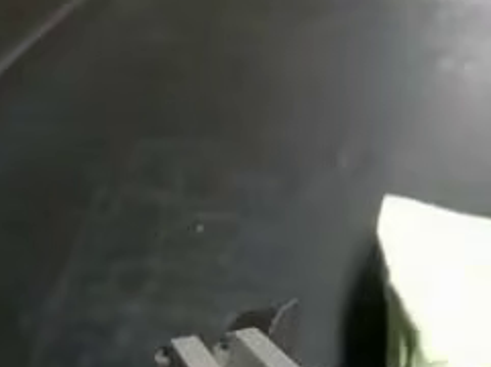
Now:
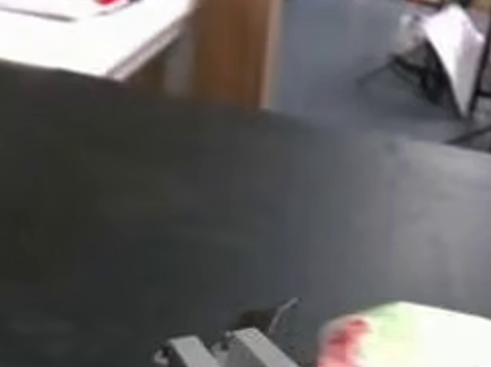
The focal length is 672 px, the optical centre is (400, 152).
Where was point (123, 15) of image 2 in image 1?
out of view
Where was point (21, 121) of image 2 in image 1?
out of view
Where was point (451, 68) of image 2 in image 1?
out of view
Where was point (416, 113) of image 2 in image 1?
out of view
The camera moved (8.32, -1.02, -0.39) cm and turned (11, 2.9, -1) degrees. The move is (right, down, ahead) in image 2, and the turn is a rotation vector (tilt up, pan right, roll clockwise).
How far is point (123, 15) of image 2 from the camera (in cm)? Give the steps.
Match in image 1: out of view, so can't triangulate
Depth ≈ 82.8 cm
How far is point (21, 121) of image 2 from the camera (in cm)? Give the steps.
Match in image 1: out of view, so can't triangulate
Depth ≈ 49.7 cm
